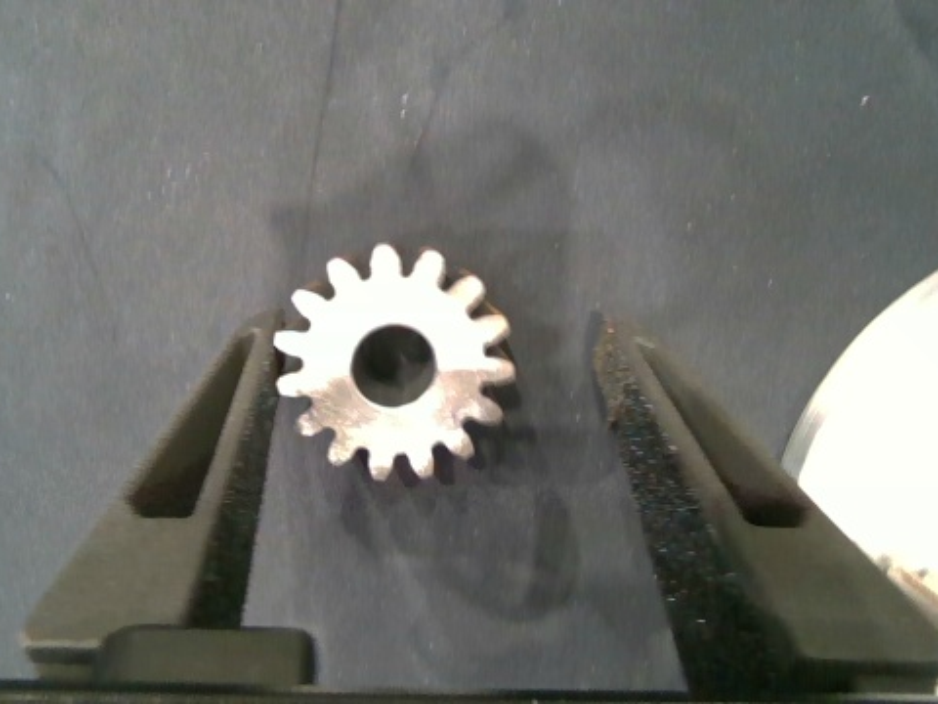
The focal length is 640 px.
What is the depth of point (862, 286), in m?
0.134
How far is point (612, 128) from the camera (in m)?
0.129
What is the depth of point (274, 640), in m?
0.063
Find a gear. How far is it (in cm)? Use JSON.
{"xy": [395, 372], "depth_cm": 13.5}
